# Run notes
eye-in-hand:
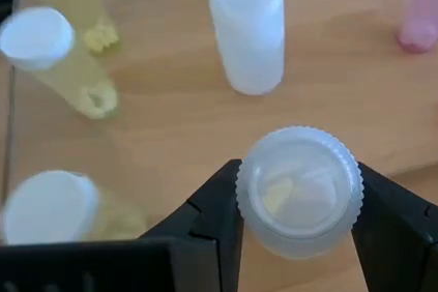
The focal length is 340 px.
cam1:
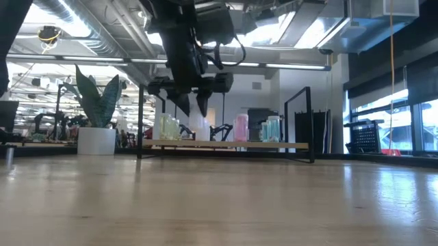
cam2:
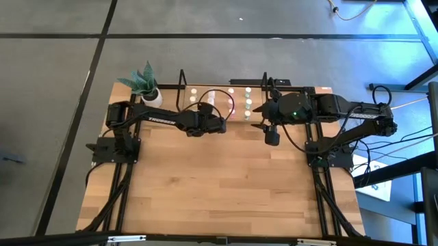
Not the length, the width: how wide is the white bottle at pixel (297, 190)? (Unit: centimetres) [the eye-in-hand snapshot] It's about 3.4 cm across.
